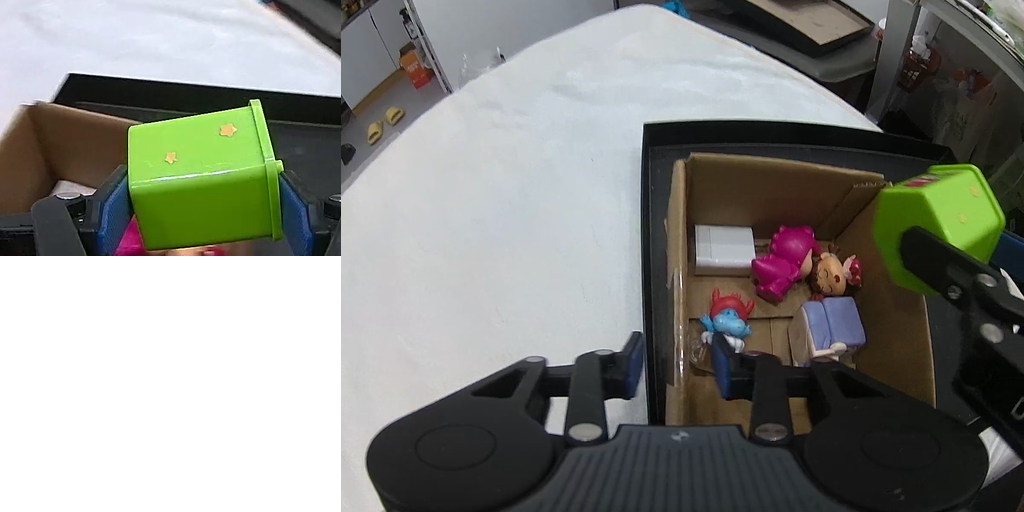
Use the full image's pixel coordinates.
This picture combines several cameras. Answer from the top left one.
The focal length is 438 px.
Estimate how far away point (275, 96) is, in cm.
38.3
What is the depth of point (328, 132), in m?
0.39
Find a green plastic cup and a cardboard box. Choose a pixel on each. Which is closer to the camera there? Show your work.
Green plastic cup: pixel (203, 181), depth ≈ 11.9 cm
Cardboard box: pixel (31, 147), depth ≈ 27.6 cm
Compare the depths: 11.9 < 27.6
Closer: green plastic cup
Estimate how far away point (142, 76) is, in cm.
46.0
